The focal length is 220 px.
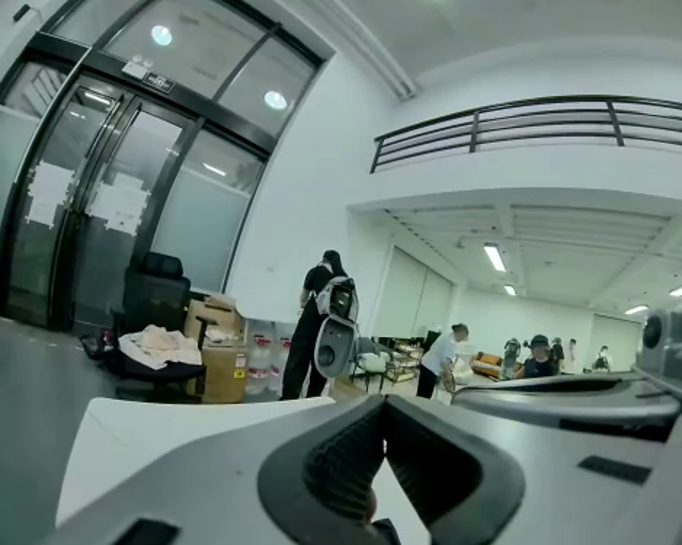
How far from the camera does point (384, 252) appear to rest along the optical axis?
11.804 feet

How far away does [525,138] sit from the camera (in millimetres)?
1503

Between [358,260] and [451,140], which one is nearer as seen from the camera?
[451,140]

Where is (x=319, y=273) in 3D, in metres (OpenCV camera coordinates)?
(-0.194, 0.012, 1.964)

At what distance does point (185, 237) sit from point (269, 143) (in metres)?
1.419

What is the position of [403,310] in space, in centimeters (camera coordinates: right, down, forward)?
(130.4, 79.8, 442.4)

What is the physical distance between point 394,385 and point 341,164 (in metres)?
3.559

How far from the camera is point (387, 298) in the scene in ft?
13.238

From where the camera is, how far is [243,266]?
231.6cm

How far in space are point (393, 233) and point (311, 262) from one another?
5.430 feet

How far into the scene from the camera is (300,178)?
8.482ft

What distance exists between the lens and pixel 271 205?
7.956 ft

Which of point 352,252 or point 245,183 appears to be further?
point 352,252

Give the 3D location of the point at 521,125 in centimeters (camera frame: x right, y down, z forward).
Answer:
(169.7, -153.4, 151.2)

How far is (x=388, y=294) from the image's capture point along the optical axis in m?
4.039

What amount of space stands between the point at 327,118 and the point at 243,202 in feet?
5.107

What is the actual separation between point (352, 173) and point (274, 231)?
1408 mm

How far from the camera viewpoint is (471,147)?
191.7cm

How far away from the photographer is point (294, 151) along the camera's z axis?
2.499 metres

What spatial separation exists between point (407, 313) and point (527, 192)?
3556 mm

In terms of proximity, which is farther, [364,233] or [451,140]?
[364,233]
